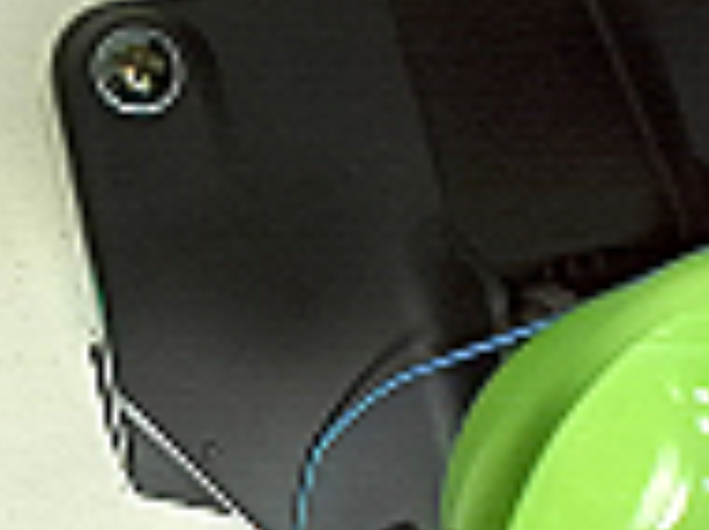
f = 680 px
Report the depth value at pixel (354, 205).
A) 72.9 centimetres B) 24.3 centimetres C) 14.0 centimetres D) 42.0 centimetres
D

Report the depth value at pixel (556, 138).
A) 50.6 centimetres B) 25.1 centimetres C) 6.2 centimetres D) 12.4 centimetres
A

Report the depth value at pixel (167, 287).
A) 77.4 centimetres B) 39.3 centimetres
B

